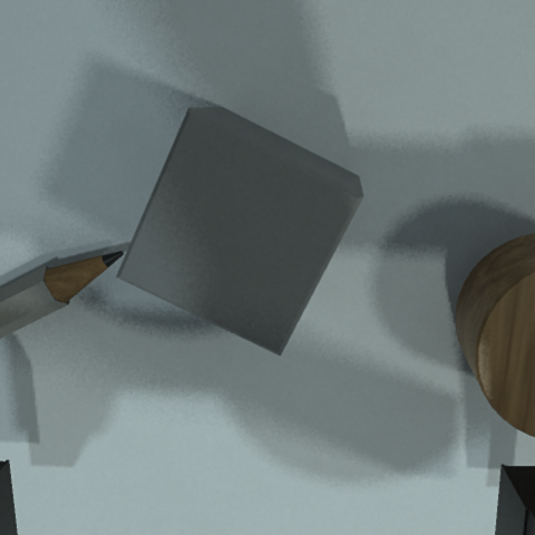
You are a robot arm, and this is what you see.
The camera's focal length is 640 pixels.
Distance from the claw tips to the cube at (241, 226) is estimated at 62 millimeters.
In the gripper's forward direction, the gap from the tips to the point at (513, 136) measures 18 millimeters.
The distance from the fingertips to the point at (57, 428) is 56 millimeters.
